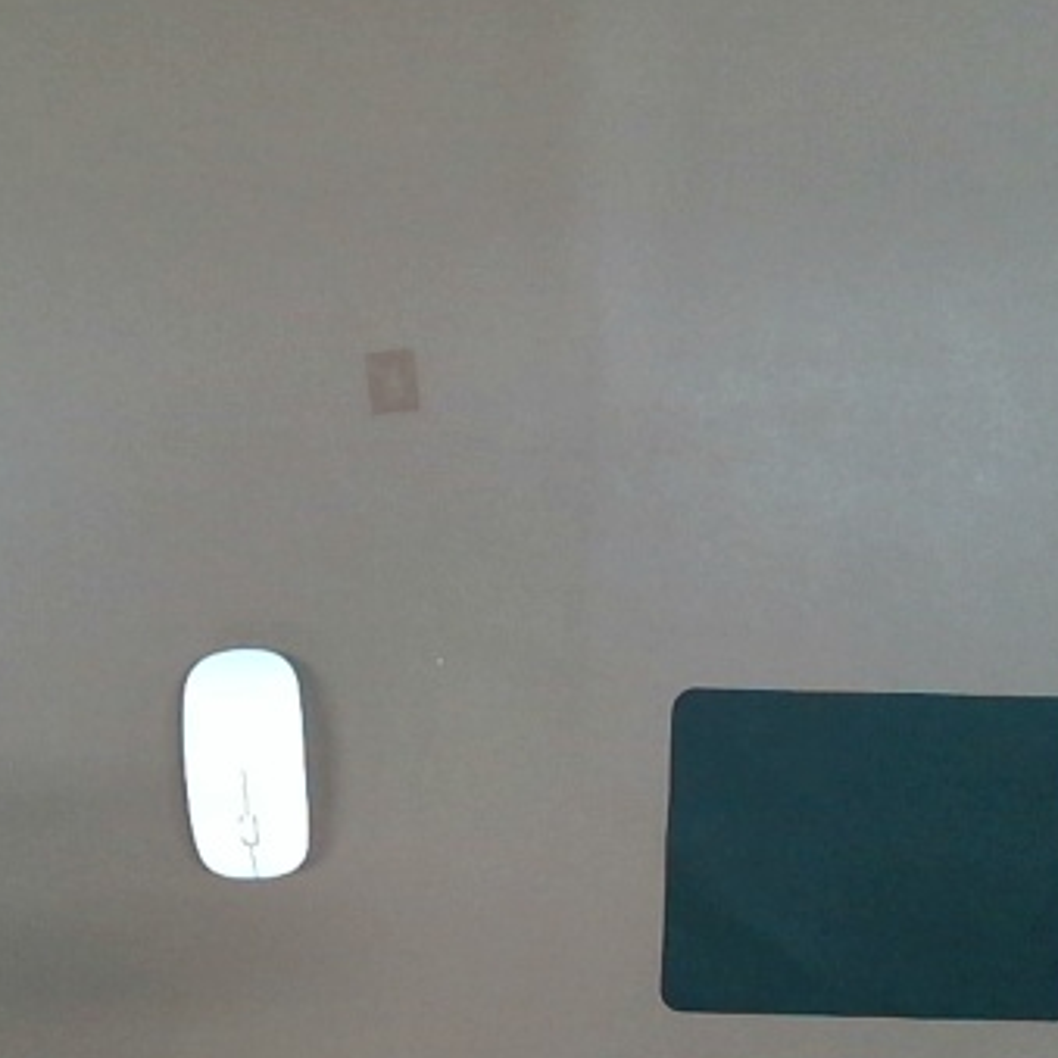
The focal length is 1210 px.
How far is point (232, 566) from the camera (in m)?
0.591
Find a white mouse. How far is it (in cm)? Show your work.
Location: (244, 694)
Endpoints: (238, 649), (252, 877)
Span in pixels = √((252 − 238)² + (877 − 649)²) = 228 px
Real span ≈ 11.3 cm
Depth = focal length × real span / span in pixels = 1210 × 11.3 / 228 = 60.0 cm
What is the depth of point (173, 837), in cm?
60.4
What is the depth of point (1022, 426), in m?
0.573
